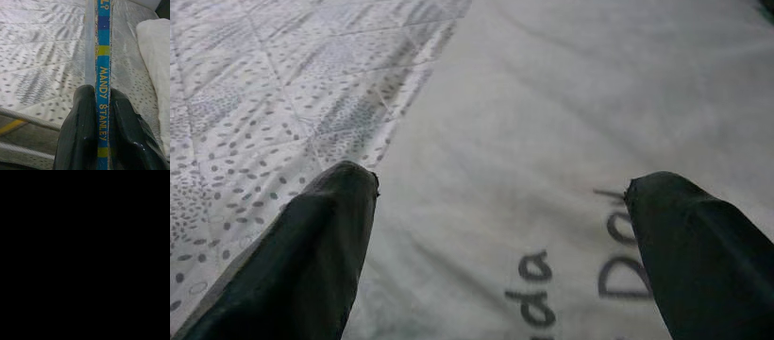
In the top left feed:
Tell me how far it is between the thin book at (x=103, y=70) and the spot at (x=61, y=111). A rough figure will do.

0.25m.

The spot at (x=5, y=90) to the spot at (x=151, y=57), how far? A rough figure will do.

0.47m.

Tell me the distance from the viewpoint to the spot at (x=99, y=57). A rough figure will do.

0.07m.

What depth does the camera see the spot at (x=55, y=7) at? A rough figure will do.

0.65m.

How far is the spot at (x=99, y=57) to the spot at (x=103, y=74)? A rough figure will do.

0.01m.

